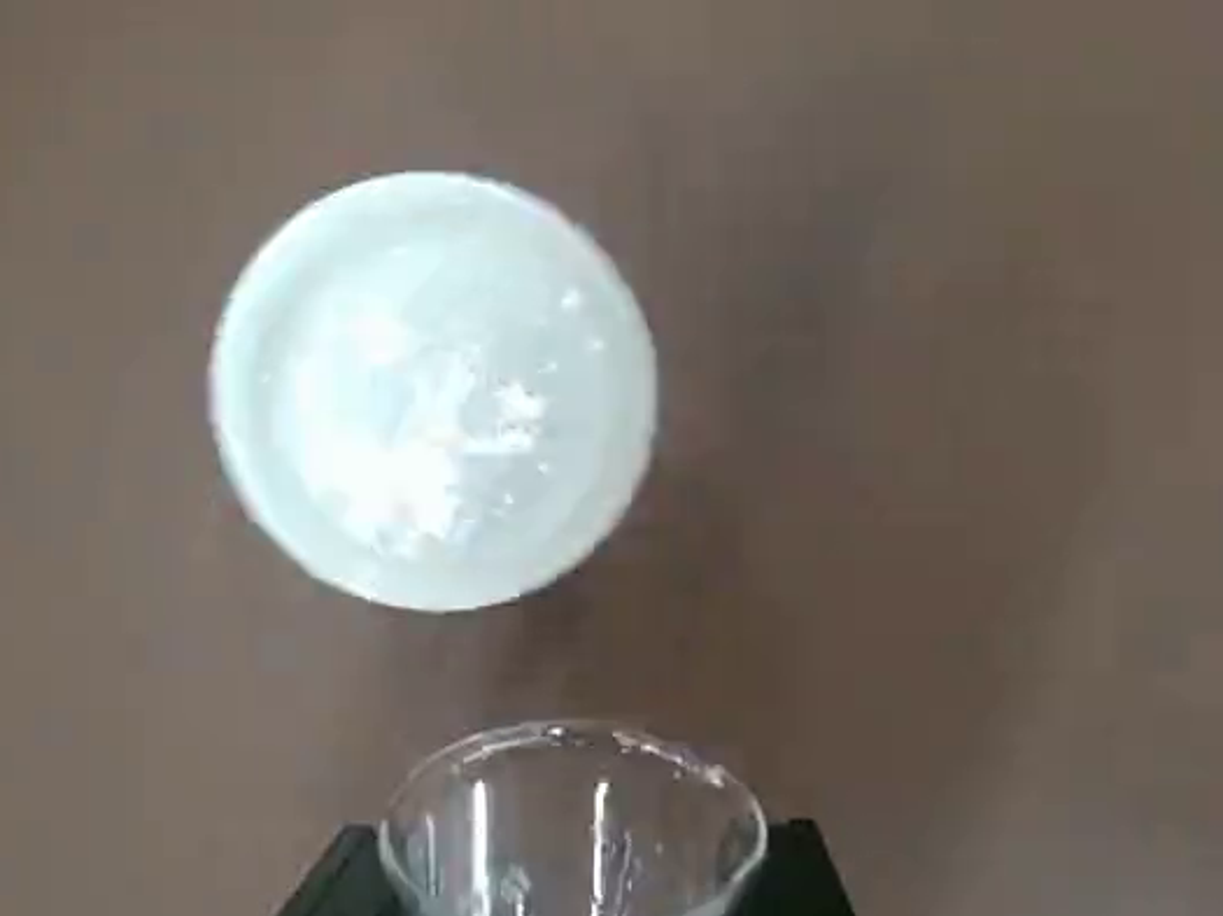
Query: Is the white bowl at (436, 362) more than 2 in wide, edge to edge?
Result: yes
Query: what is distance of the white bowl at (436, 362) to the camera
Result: The depth is 26.3 cm.
